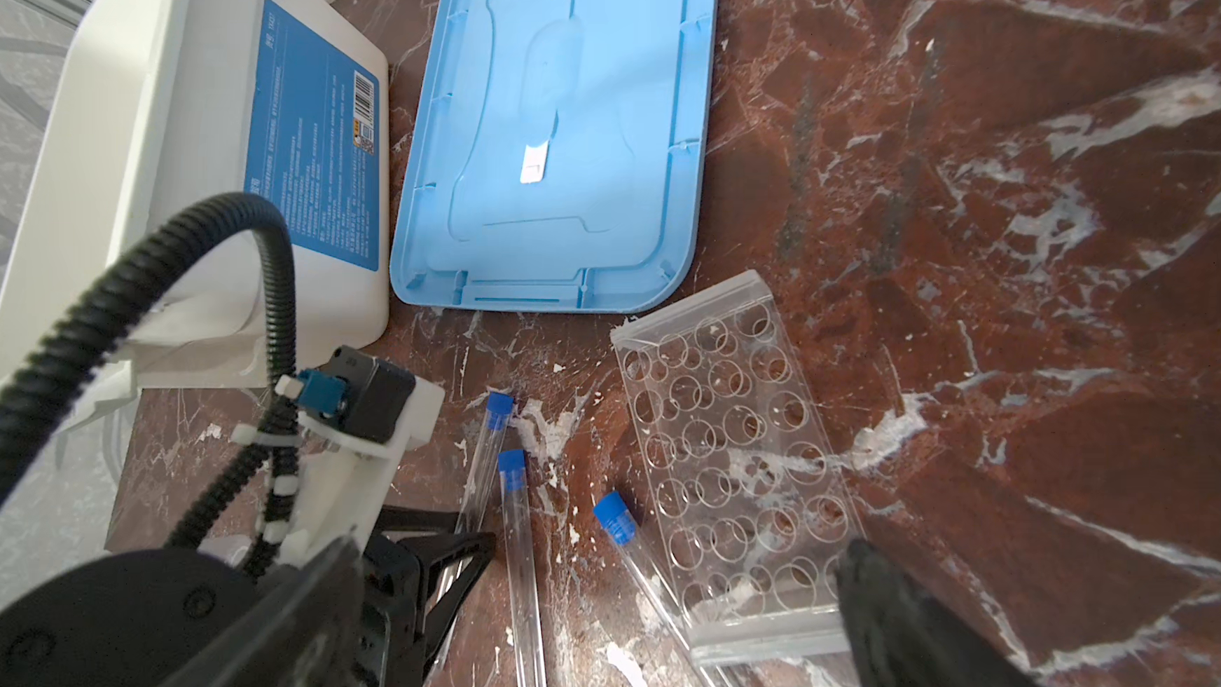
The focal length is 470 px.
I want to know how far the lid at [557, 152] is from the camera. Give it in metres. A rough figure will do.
0.32 m

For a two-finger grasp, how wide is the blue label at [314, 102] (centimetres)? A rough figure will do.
10 cm

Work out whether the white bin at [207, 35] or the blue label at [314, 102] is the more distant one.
the blue label

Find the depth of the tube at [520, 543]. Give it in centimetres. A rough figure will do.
28 cm

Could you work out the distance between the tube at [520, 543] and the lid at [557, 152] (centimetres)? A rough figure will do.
23 cm

